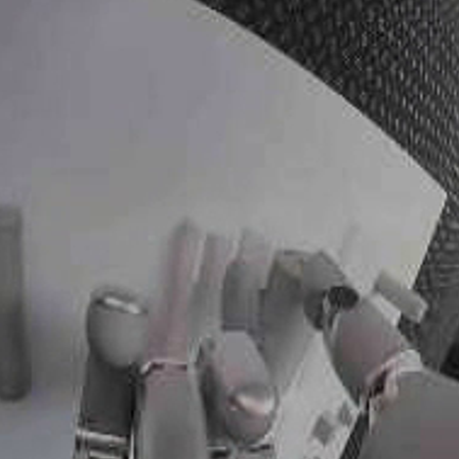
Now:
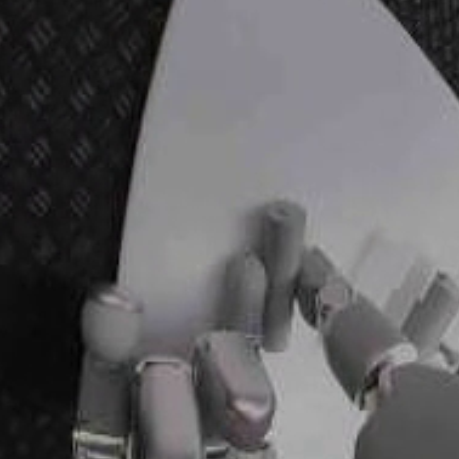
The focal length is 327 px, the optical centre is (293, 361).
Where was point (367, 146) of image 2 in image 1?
[129, 126]
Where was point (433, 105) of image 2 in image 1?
[220, 54]
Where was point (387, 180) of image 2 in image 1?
[175, 158]
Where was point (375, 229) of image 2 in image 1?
[177, 219]
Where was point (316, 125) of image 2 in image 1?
[50, 123]
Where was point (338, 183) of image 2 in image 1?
[102, 179]
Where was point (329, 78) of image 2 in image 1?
[52, 68]
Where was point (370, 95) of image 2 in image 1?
[114, 67]
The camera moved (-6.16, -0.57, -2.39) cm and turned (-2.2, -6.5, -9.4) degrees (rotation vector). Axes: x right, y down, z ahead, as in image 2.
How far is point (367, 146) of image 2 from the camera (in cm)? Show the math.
In image 1: (129, 126)
Lens distortion: too large to triangulate
Depth ≈ 11.6 cm
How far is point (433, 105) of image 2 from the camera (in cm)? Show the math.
In image 1: (220, 54)
Lens distortion: too large to triangulate
Depth ≈ 11.9 cm
